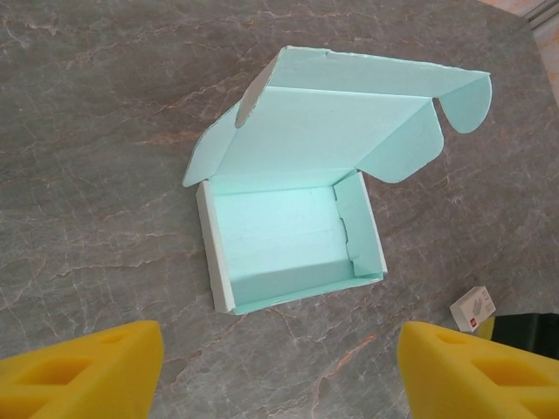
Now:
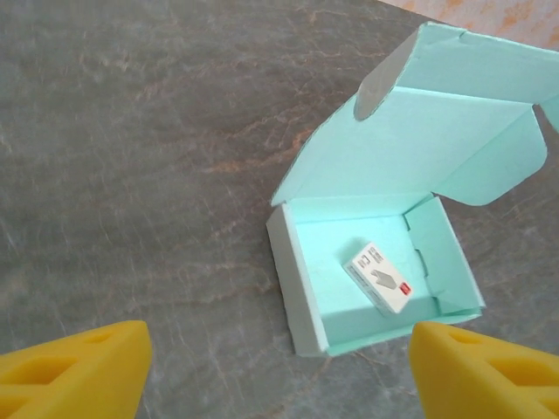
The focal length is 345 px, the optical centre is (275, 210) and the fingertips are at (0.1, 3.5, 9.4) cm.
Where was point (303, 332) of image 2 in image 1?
[217, 293]
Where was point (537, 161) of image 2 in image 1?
[437, 148]
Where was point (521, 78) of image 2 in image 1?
[405, 82]
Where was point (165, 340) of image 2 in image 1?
[96, 298]
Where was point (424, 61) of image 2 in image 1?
[302, 70]
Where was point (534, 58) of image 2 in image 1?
[410, 68]
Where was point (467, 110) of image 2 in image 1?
[366, 104]
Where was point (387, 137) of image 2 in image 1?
[293, 126]
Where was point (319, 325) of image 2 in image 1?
[228, 289]
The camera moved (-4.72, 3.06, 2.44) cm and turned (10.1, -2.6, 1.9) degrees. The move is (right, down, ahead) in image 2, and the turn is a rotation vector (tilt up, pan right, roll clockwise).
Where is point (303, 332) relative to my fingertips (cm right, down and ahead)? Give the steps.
In image 1: (217, 293)
Lens distortion: small
Corrected for the turn = (217, 293) rotated by (-10.1, 2.6, -1.9) degrees = (234, 362)
Disparity in x = 234 − 303 = -69 px
Pixels from centre = 234 − 275 = -41 px
Depth = (focal length × move right − pixels from centre × move ahead) / disparity = (345 × (-4.72) − (-41) × 2.44) / (-69) = (-1628.4 − (-100.04)) / (-69) = -1528.36 / (-69) = 22.2 cm
Right of the camera = (x − centre x) × depth / focal length = (303 − 275) × 22.2 / 345 = 1.8 cm
Down from the camera = (y − centre y) × depth / focal length = (332 − 210) × 22.2 / 345 = 7.9 cm
From the fingertips = (right, down, depth) − fingertips = (1.8, 7.9, 22.2) − (0.1, 3.5, 9.4) = (1.7, 4.4, 12.8) cm
If I closed now, would that point be between the fingertips? no
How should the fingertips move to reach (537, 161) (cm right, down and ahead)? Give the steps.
In image 1: (437, 148)
Lens distortion: small
Corrected for the turn = (437, 148) rotated by (-10.1, 2.6, -1.9) degrees = (452, 203)
Disparity in x = 452 − 537 = -85 px
Pixels from centre = 452 − 275 = 177 px
Depth = (focal length × move right − pixels from centre × move ahead) / disparity = (345 × (-4.72) − 177 × 2.44) / (-85) = (-1628.4 − 431.88) / (-85) = -2060.28 / (-85) = 24.2 cm
Right of the camera ≈ 18.7 cm
Down from the camera ≈ -3.4 cm
From the fingertips = (right, down, depth) − fingertips = (18.7, -3.4, 24.2) − (0.1, 3.5, 9.4) = (18.6, -6.9, 14.8) cm
If I closed now, would that point be between the fingertips? no
